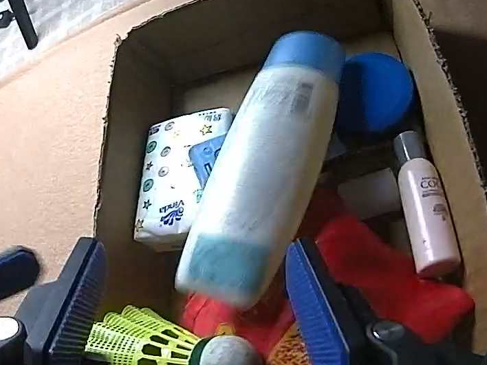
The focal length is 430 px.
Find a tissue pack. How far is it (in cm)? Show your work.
Pixel: (172, 170)
Endpoints: (144, 244), (194, 112)
Size in the image = sqrt((194 - 144)^2 + (244 - 112)^2) = 141 px
True size ≈ 7.8 cm
Depth = focal length * true size / size in the image = 430 * 7.8 / 141 = 23.8 cm
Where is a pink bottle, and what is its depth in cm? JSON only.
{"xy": [426, 212], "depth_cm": 16.3}
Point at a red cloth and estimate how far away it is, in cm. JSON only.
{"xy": [385, 267], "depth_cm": 15.7}
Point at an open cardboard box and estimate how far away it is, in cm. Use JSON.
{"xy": [270, 9], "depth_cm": 23.6}
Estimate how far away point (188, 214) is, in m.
0.21
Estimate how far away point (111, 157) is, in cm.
22.7
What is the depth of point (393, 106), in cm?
19.7
